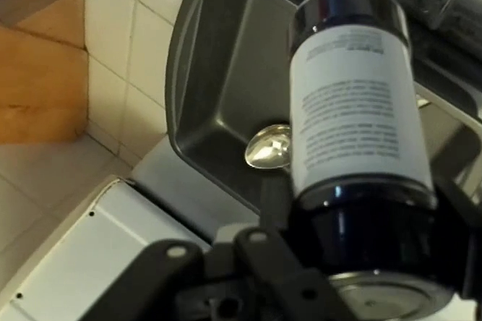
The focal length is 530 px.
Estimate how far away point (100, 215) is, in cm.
49.3
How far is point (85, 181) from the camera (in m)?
0.653
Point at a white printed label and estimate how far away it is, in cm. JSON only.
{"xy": [358, 137], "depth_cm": 14.5}
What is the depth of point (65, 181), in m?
0.645
